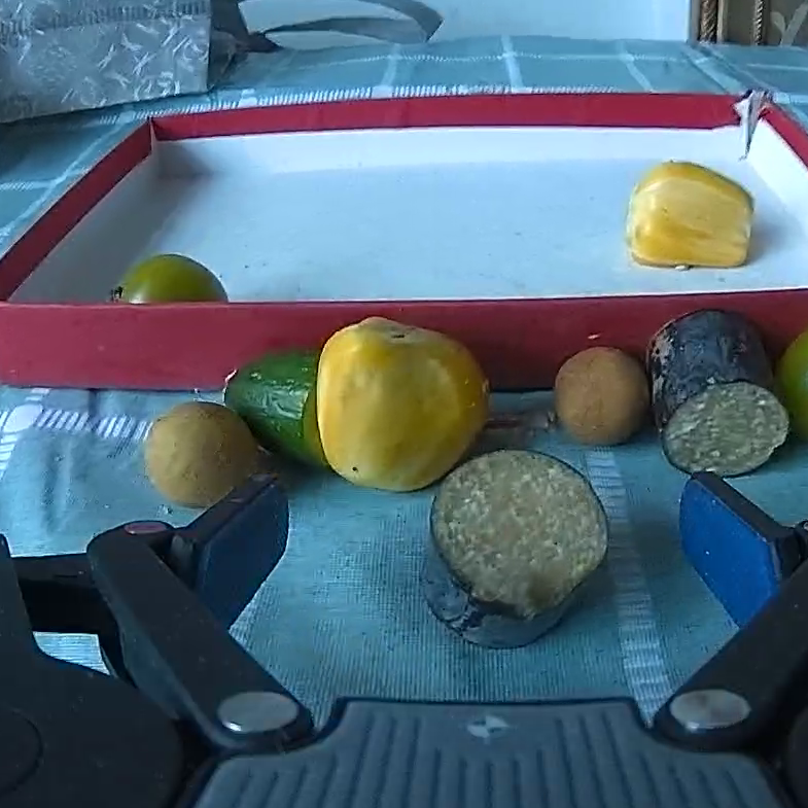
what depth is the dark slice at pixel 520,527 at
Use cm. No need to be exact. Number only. 15
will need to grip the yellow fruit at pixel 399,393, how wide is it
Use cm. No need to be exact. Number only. 4
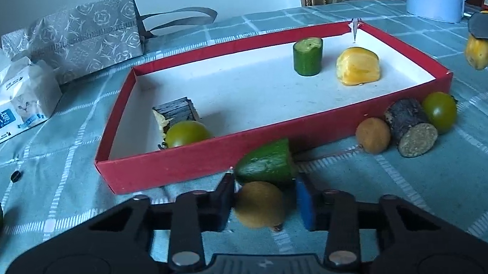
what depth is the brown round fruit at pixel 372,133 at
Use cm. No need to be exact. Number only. 18
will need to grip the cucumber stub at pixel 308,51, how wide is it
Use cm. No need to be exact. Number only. 3
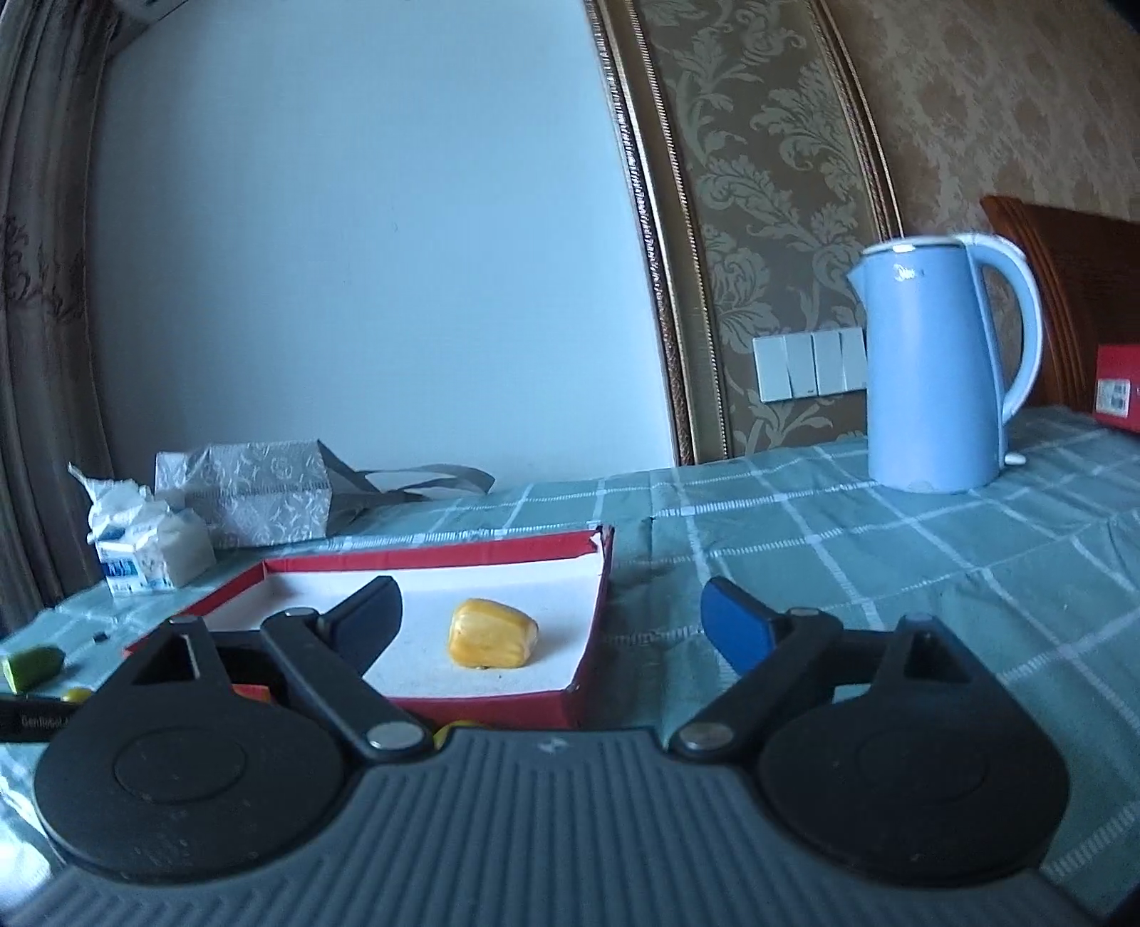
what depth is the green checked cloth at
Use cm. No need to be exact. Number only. 34
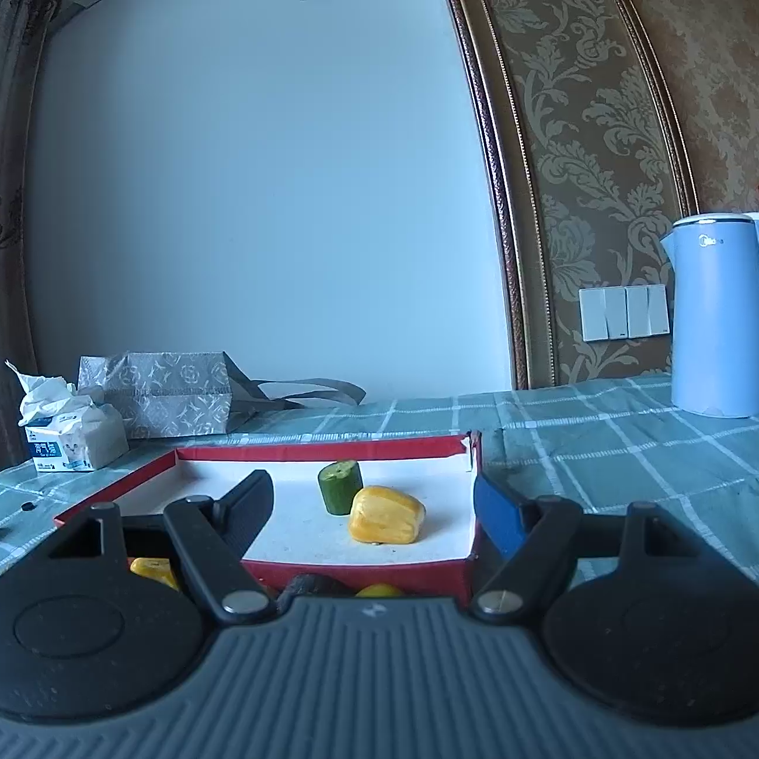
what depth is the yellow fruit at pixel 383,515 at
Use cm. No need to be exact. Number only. 27
